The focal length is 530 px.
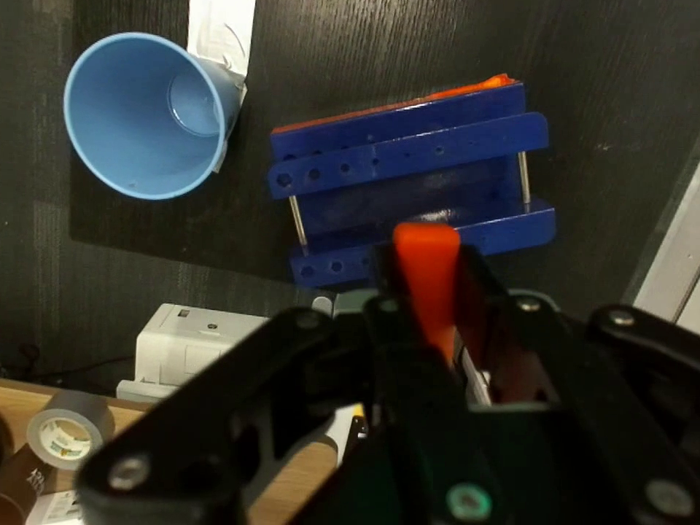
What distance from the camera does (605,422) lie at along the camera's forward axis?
0.081 meters

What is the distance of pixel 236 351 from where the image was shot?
105 mm

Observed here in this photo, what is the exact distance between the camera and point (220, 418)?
0.291 ft

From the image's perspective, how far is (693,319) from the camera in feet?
5.165

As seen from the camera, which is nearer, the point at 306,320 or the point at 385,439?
the point at 385,439

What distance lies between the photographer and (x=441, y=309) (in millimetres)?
161

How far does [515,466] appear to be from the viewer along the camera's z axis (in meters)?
0.082

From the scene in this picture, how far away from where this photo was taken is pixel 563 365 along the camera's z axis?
98mm

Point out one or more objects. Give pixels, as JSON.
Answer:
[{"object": "toolbox", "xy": [409, 154]}]

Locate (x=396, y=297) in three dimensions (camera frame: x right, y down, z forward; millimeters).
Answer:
(11, 9, 131)

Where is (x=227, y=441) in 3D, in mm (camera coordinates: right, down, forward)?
(-20, 29, 86)

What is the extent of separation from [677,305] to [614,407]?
181.2 cm

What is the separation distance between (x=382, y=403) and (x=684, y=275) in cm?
182.8

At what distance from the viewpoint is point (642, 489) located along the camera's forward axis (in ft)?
0.226

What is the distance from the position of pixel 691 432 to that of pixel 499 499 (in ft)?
0.196

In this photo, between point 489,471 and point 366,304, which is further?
point 366,304

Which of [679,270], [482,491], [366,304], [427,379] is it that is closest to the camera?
[482,491]

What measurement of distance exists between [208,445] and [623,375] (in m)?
0.086
